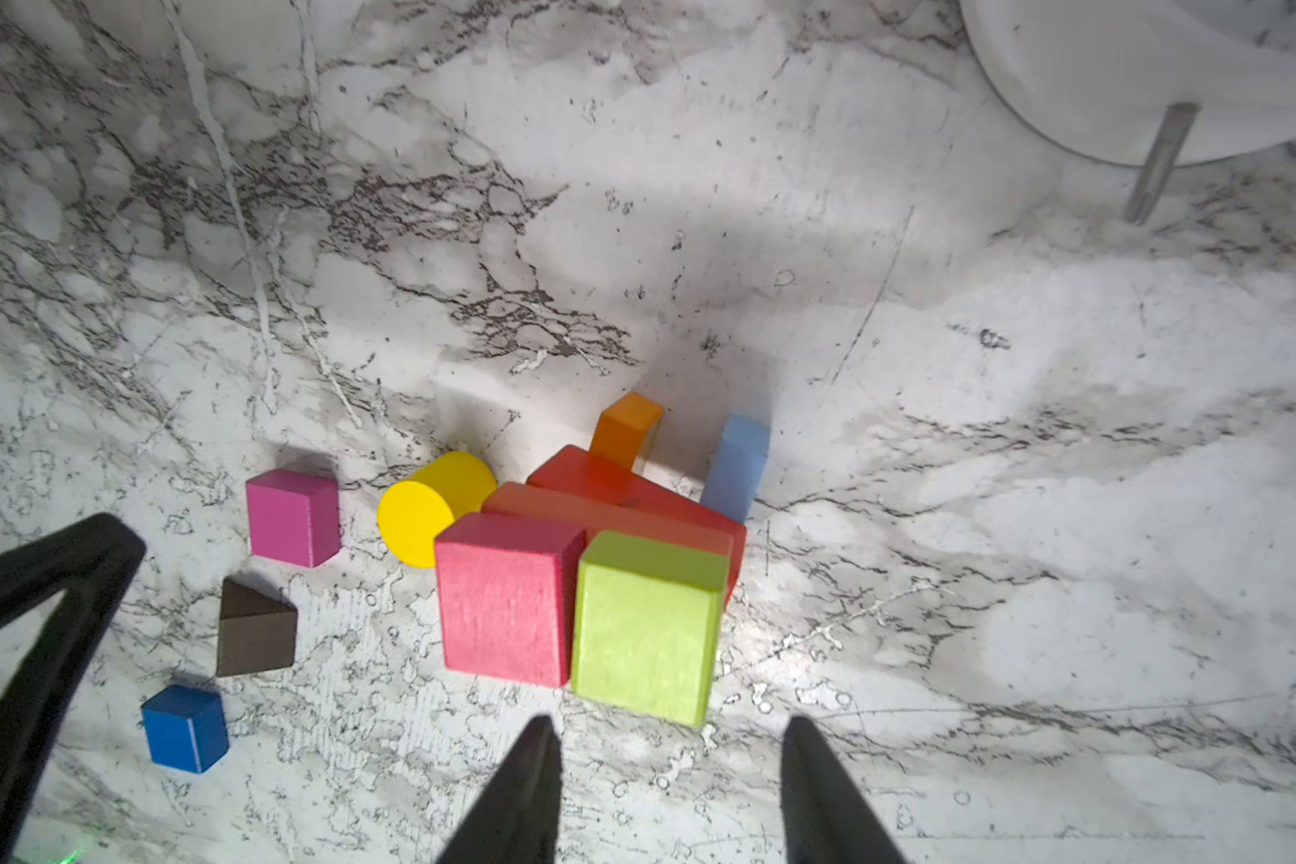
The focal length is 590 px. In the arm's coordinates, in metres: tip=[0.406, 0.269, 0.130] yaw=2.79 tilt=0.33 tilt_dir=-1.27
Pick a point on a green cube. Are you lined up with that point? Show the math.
Green cube: at (654, 588)
Where the gripper would land: (695, 654)
Offset right in the image ≈ -0.008 m
Offset up in the image ≈ 0.013 m
Image right, in the arm's axes = (cos(yaw), sin(yaw)) = (cos(2.79), sin(2.79)) = (-0.939, 0.344)
Image up, in the arm's axes = (-sin(yaw), cos(yaw)) = (-0.344, -0.939)
Move = offset right × image right + offset up × image up = -0.008 × (-0.939, 0.344) + 0.013 × (-0.344, -0.939) = (0.003, -0.015) m
Goal = tip + move = (0.406, 0.269) + (0.003, -0.015) = (0.409, 0.254) m
Distance to move = √(0.003² + (-0.015)²) = 0.015 m
Lined up (within 0.02 m)? 0.015 < 0.02, so yes
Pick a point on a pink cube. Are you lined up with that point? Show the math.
Pink cube: at (289, 500)
Where the gripper would land: (695, 654)
Offset right in the image ≈ -0.170 m
Offset up in the image ≈ -0.006 m (as if seen from straight overhead; perspective puts the point's pixel above the landing spot)
Image right, in the arm's axes = (cos(yaw), sin(yaw)) = (cos(2.79), sin(2.79)) = (-0.939, 0.344)
Image up, in the arm's axes = (-sin(yaw), cos(yaw)) = (-0.344, -0.939)
Move = offset right × image right + offset up × image up = -0.170 × (-0.939, 0.344) + (-0.006) × (-0.344, -0.939) = (0.162, -0.053) m
Goal = tip + move = (0.406, 0.269) + (0.162, -0.053) = (0.568, 0.216) m
Distance to move = √(0.162² + (-0.053)²) = 0.170 m
Lined up (within 0.02 m)? 0.170 ≥ 0.02, so no
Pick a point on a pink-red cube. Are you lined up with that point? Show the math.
Pink-red cube: at (507, 562)
Where the gripper would land: (695, 654)
Offset right in the image ≈ -0.040 m
Offset up in the image ≈ 0.016 m
Image right, in the arm's axes = (cos(yaw), sin(yaw)) = (cos(2.79), sin(2.79)) = (-0.939, 0.344)
Image up, in the arm's axes = (-sin(yaw), cos(yaw)) = (-0.344, -0.939)
Move = offset right × image right + offset up × image up = -0.040 × (-0.939, 0.344) + 0.016 × (-0.344, -0.939) = (0.032, -0.029) m
Goal = tip + move = (0.406, 0.269) + (0.032, -0.029) = (0.438, 0.240) m
Distance to move = √(0.032² + (-0.029)²) = 0.043 m
Lined up (within 0.02 m)? 0.043 ≥ 0.02, so no
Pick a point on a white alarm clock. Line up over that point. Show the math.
White alarm clock: at (1257, 16)
Where the gripper would land: (695, 654)
Offset right in the image ≈ 0.103 m
Offset up in the image ≈ 0.117 m
Image right, in the arm's axes = (cos(yaw), sin(yaw)) = (cos(2.79), sin(2.79)) = (-0.939, 0.344)
Image up, in the arm's axes = (-sin(yaw), cos(yaw)) = (-0.344, -0.939)
Move = offset right × image right + offset up × image up = 0.103 × (-0.939, 0.344) + 0.117 × (-0.344, -0.939) = (-0.137, -0.074) m
Goal = tip + move = (0.406, 0.269) + (-0.137, -0.074) = (0.269, 0.195) m
Distance to move = √((-0.137)² + (-0.074)²) = 0.156 m
Already lined up (within 0.02 m)? 0.156 ≥ 0.02, so no
